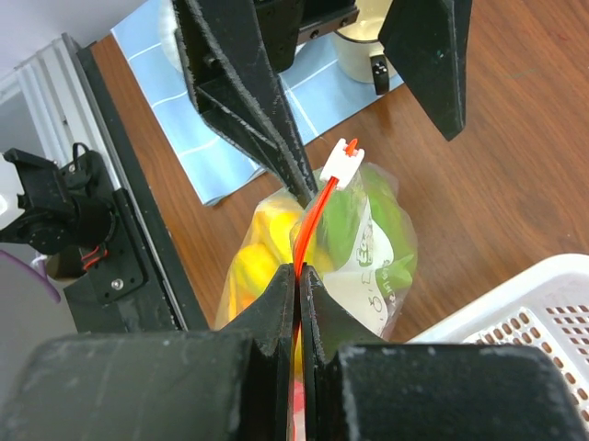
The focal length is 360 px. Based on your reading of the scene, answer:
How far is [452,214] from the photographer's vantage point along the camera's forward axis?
0.377 m

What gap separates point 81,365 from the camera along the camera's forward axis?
1.25 inches

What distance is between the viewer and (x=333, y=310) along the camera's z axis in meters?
0.093

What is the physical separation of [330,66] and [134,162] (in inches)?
11.05

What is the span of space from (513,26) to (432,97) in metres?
0.290

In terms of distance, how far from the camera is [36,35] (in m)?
0.508

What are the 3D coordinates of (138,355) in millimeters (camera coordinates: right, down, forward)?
(-15, 12, 32)

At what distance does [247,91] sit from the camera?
135 mm

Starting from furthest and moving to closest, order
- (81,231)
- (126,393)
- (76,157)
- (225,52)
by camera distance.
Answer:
(76,157) → (81,231) → (225,52) → (126,393)

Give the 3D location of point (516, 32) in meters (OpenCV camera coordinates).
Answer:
(0.231, -0.209, 0.385)

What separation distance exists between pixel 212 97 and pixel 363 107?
28.1 centimetres

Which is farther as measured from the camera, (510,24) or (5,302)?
(5,302)

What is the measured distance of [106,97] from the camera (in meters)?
0.502

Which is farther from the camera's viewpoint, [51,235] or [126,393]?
[51,235]

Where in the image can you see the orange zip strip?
[317, 216]

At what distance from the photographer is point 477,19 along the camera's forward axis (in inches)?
15.60

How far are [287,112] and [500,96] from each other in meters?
0.331

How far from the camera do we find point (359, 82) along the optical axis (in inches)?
16.33
